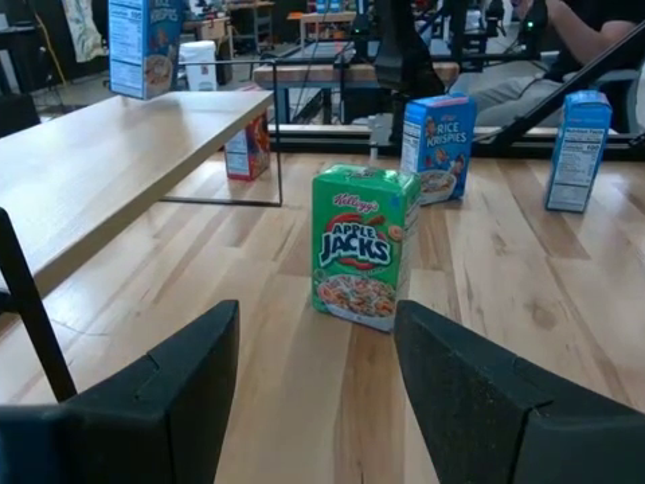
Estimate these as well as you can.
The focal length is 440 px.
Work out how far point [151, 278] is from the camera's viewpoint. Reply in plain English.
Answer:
I'd say 42.6 cm.
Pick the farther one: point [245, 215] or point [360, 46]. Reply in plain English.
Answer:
It would be point [360, 46].
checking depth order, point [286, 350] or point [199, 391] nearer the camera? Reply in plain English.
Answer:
It looks like point [199, 391] is nearer.
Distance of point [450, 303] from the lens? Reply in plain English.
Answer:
Maybe 39.1 cm.
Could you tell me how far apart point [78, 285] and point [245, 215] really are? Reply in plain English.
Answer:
roughly 21.3 cm
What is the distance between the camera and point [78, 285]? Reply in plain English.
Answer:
I'd estimate 41.8 cm.
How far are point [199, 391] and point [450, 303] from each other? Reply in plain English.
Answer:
Somewhere around 34.9 cm.
